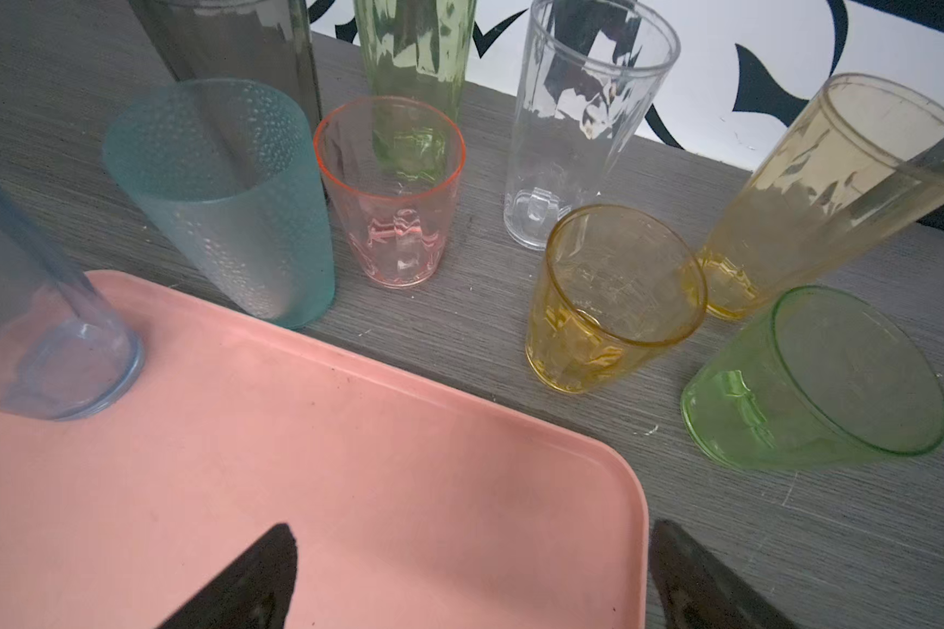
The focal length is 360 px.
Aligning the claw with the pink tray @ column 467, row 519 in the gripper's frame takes 0.003 m left and 0.092 m down.
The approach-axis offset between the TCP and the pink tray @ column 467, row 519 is 0.074 m.
